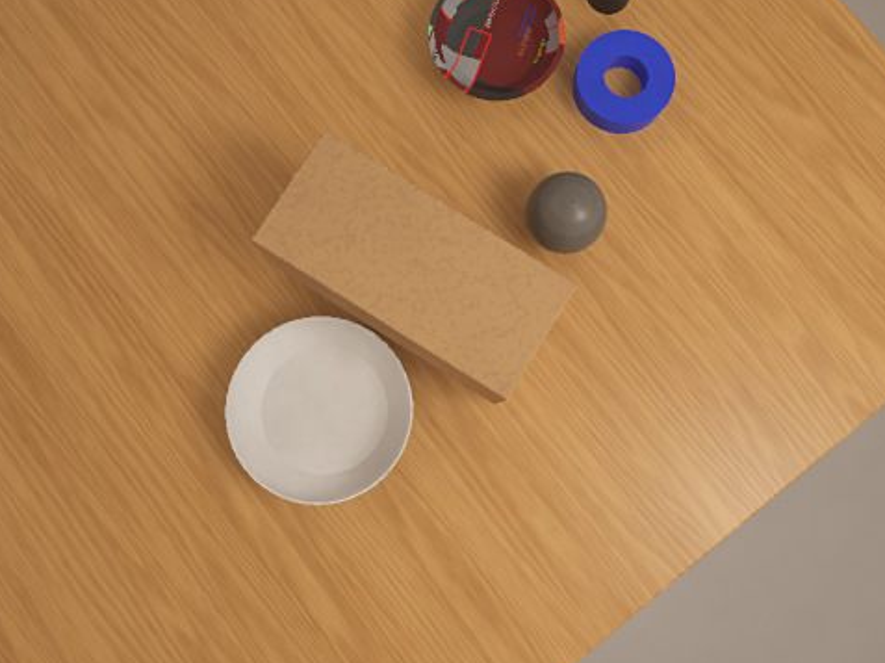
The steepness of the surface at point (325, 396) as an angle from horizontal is 0°.
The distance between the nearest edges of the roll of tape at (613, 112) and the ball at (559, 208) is 51 millimeters.
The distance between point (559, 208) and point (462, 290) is 98 millimeters.
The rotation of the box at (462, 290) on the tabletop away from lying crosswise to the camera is 32°.
